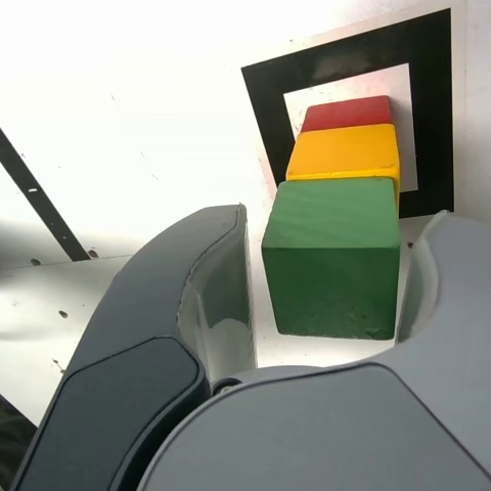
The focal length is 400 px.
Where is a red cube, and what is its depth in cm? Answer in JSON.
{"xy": [348, 109], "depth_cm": 19.2}
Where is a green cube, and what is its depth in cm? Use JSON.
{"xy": [331, 257], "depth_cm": 11.0}
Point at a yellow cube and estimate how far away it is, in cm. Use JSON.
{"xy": [342, 153], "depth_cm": 15.3}
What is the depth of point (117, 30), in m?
0.207
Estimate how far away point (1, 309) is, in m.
0.409
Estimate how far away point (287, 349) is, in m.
0.344
